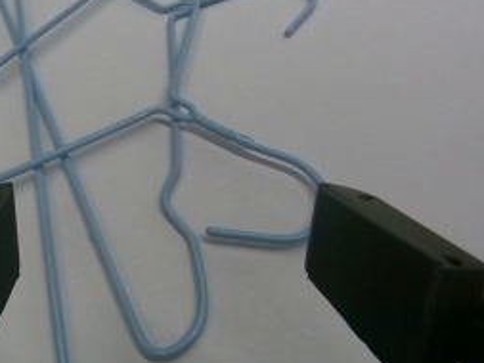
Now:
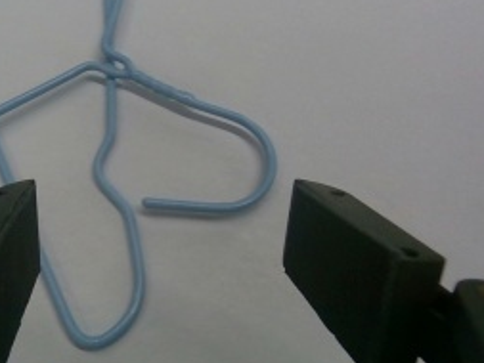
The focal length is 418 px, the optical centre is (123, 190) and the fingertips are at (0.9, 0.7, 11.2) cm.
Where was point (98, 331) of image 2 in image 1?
[165, 344]
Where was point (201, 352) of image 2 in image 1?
out of view
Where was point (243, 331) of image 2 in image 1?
[301, 354]
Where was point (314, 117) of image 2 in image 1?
[363, 162]
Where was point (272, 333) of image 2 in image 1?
[328, 357]
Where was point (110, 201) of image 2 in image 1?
[175, 228]
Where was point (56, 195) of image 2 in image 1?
[126, 221]
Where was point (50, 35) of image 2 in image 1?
[122, 82]
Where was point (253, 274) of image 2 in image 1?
[310, 302]
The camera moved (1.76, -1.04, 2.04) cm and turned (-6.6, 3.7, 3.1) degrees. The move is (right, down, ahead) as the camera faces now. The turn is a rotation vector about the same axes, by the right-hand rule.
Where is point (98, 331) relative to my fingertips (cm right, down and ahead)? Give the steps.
Match in image 1: (165, 344)
Lens distortion: small
Without the rotation = (165, 344) rotated by (6.6, -3.7, -3.1) degrees = (144, 289)
Parallax in x = 144 - 98 = 46 px
Pixels from centre = 144 - 123 = 21 px
Depth = (focal length × move right - pixels from centre × move ahead) / parallax = (418 × 1.76 - 21 × 2.04) / 46 = (735.68 - 42.84) / 46 = 692.84 / 46 = 15.1 cm
Right of the camera = (x - centre x) × depth / focal length = (98 - 123) × 15.1 / 418 = -0.9 cm
Down from the camera = (y - centre y) × depth / focal length = (331 - 190) × 15.1 / 418 = 5.1 cm
From the fingertips = (right, down, depth) - fingertips = (-0.9, 5.1, 15.1) - (0.9, 0.7, 11.2) = (-1.8, 4.4, 3.9) cm
Between the fingers? no
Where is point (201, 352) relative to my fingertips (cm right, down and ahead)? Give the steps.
Match in image 1: out of view, so can't triangulate
Depth by eye ≈ 14.8 cm
Right of the camera = (x - centre x) × depth / focal length = (201 - 123) × 14.8 / 418 = 2.8 cm
Down from the camera = (y - centre y) × depth / focal length = (352 - 190) × 14.8 / 418 = 5.7 cm
From the fingertips = (right, down, depth) - fingertips = (2.8, 5.7, 14.8) - (0.9, 0.7, 11.2) = (1.9, 5.0, 3.6) cm
Between the fingers? no
